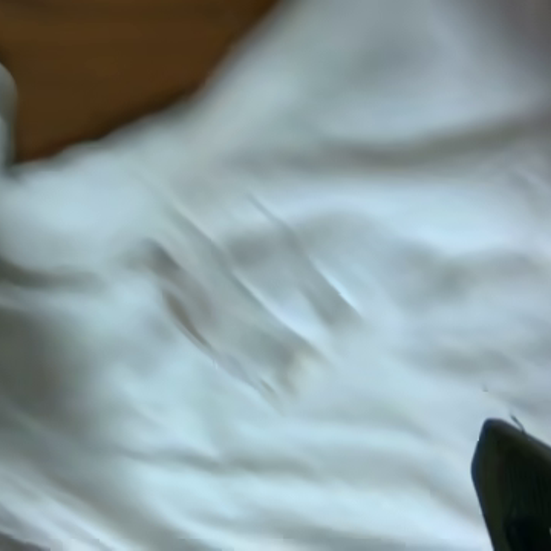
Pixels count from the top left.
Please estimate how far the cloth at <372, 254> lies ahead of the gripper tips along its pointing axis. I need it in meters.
0.096
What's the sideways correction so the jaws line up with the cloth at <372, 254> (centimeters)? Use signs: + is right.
5.2
